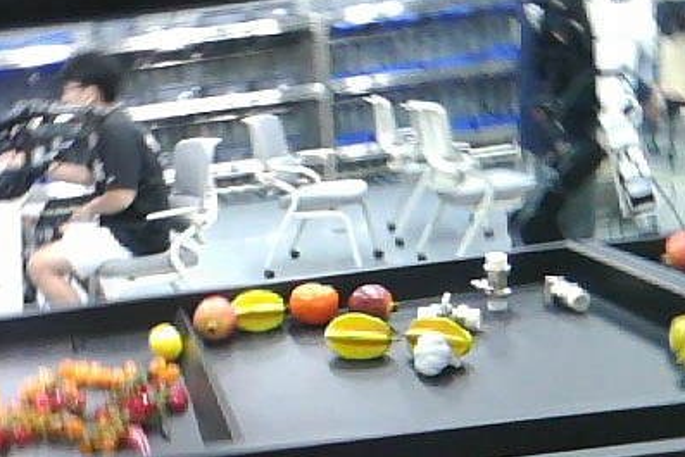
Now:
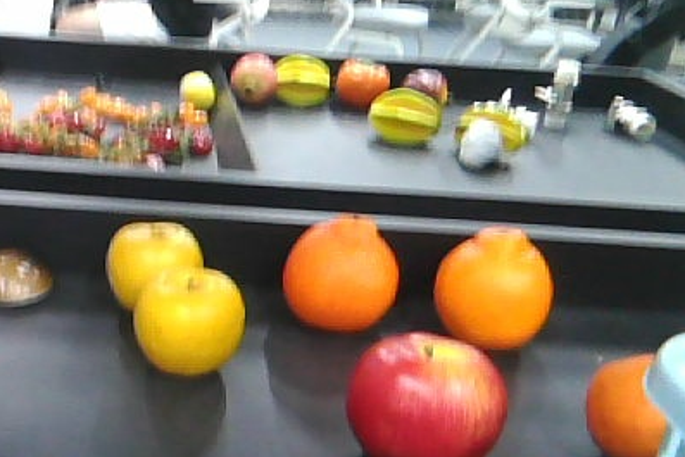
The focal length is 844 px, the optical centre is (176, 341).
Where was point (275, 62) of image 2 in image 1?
[231, 300]
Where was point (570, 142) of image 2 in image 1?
[514, 326]
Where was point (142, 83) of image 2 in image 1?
[114, 337]
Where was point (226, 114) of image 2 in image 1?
[195, 360]
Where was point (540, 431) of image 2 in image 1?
out of view
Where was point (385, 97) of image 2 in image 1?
[336, 319]
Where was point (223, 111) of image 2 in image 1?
[192, 357]
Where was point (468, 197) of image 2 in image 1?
[427, 430]
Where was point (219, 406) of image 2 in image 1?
out of view
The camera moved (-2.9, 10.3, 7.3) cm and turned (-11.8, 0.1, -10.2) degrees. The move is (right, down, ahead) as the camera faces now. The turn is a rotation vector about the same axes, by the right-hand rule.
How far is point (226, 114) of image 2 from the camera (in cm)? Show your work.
Match in image 1: (195, 360)
Lens distortion: small
Without the rotation = (195, 360) rotated by (11.8, -0.1, 10.2) degrees = (206, 188)
Disparity in y = 188 − 114 = 74 px
Pixels from centre = 188 − 341 = -153 px
Depth = (focal length × move down − pixels from centre × move ahead) / disparity = (844 × 10.3 − (-153) × 7.3) / 74 = (8693.2 − (-1116.9)) / 74 = 9810.1 / 74 = 132.6 cm
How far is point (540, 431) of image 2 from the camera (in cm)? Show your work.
Match in image 1: out of view, so can't triangulate
Depth ≈ 62.0 cm
